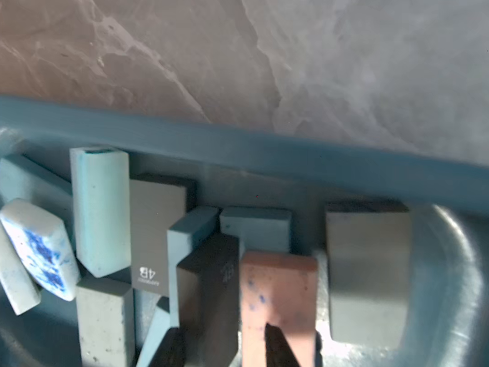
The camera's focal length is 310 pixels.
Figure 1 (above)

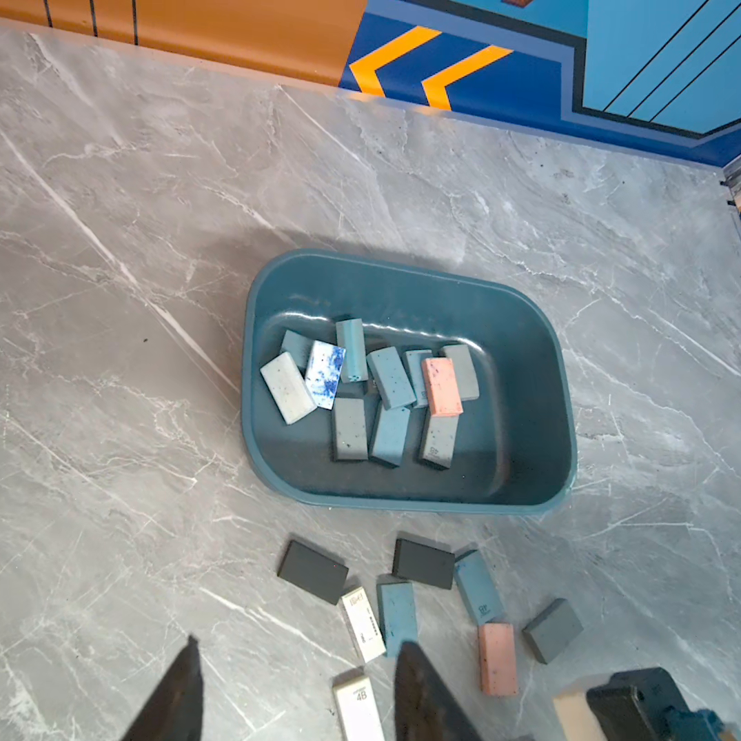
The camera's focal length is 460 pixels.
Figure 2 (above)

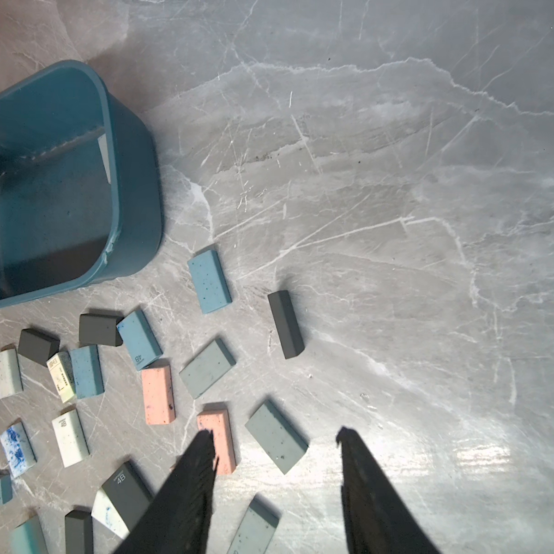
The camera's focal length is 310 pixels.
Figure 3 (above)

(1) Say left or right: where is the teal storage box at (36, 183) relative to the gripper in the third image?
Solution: Left
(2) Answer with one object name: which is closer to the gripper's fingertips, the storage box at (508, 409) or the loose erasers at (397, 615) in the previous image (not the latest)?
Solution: The loose erasers
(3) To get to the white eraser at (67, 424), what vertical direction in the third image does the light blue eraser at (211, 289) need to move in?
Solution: Down
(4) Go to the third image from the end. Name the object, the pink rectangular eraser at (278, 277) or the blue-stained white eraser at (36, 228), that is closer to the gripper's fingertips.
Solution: The pink rectangular eraser
